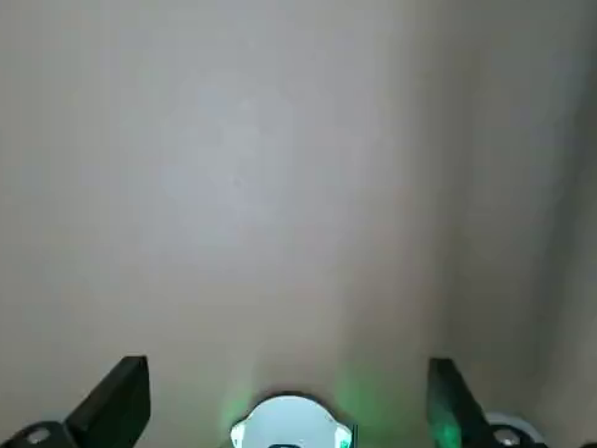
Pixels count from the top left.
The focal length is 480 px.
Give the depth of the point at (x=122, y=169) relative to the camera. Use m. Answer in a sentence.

The distance from the camera to the point at (x=122, y=169) comes out to 0.628 metres.

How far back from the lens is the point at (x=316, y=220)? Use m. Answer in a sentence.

The point at (x=316, y=220) has a depth from the camera of 0.634 metres.

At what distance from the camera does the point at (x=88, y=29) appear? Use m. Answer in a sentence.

Seen from the camera, the point at (x=88, y=29) lies at a depth of 0.570 metres.

